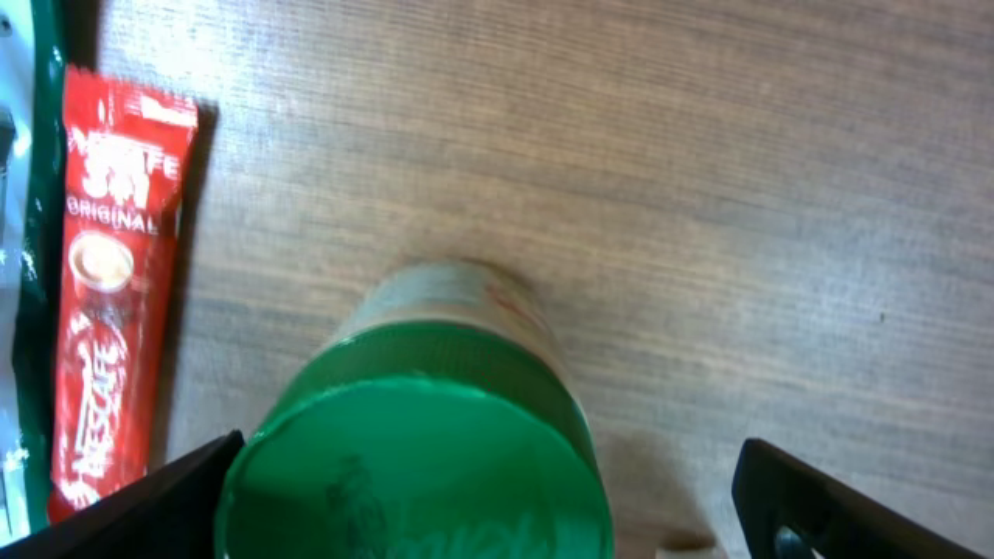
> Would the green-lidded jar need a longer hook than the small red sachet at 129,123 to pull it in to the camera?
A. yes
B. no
B.
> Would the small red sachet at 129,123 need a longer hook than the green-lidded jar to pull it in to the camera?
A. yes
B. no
A.
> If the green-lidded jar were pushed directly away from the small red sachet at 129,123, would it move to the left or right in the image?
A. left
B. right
B.
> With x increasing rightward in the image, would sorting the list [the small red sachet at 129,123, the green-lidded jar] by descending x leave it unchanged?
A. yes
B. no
B.
